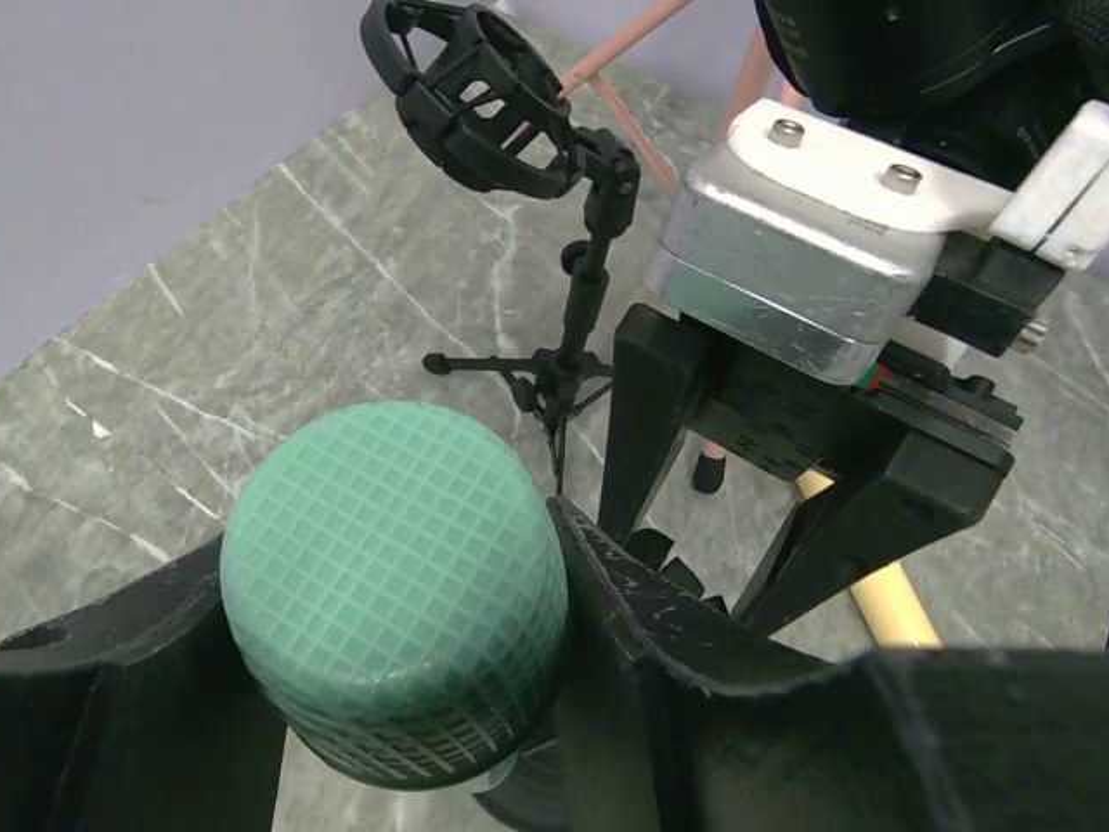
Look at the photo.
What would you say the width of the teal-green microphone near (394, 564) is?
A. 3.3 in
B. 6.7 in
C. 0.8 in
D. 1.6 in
D.

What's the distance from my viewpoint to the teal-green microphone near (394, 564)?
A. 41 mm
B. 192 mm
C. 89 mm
C.

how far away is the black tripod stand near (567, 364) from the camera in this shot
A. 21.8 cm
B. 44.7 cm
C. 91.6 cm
B.

